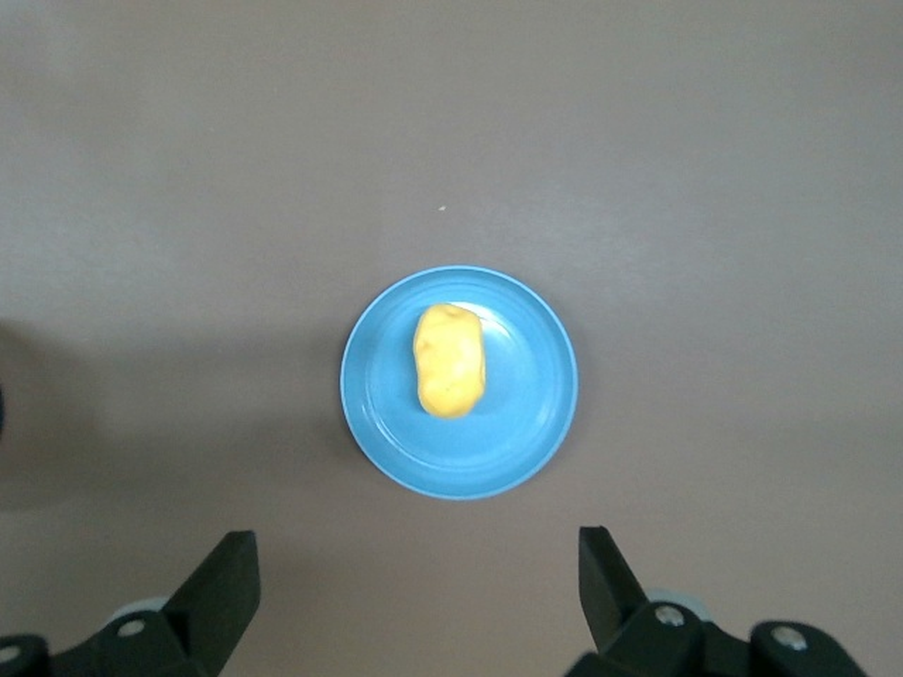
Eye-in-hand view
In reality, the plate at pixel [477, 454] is 20 cm wide.
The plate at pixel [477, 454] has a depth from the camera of 47 cm.
